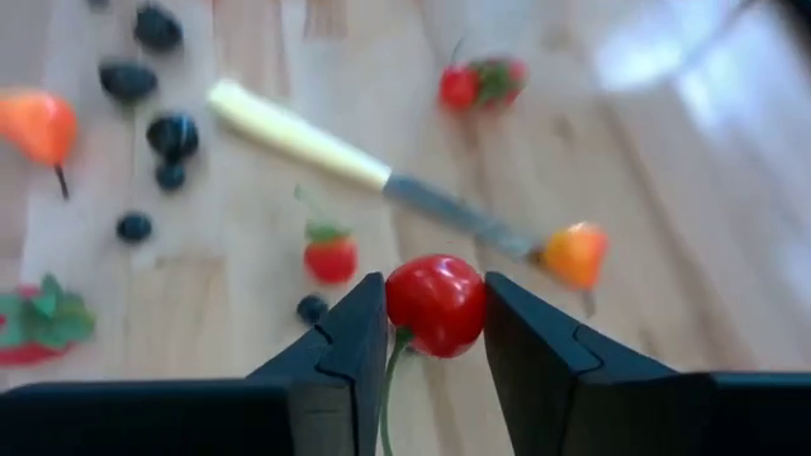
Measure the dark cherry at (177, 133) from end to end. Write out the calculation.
Real size ~ 2.3 cm
Endpoints: (152, 147), (195, 125)
Size in the image = sqrt((195 - 152)**2 + (147 - 125)**2) = 48 px
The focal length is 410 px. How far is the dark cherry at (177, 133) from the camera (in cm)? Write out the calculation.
Depth = focal length * real size / size in the image = 410 * 2.3 / 48 = 19.6 cm
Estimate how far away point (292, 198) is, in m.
0.223
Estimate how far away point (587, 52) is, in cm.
30.8
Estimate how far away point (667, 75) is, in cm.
31.2
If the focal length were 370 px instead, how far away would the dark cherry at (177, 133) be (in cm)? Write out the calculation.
Depth = focal length * real size / size in the image = 370 * 2.3 / 48 = 17.7 cm
